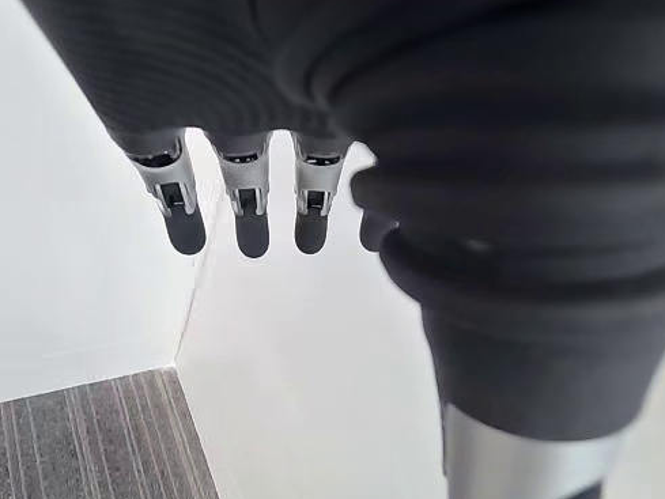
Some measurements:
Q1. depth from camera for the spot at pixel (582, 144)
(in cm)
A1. 5.1

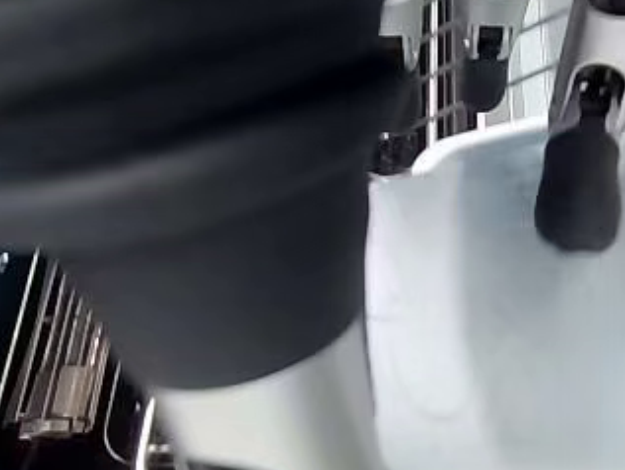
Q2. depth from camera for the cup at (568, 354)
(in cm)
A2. 11.7

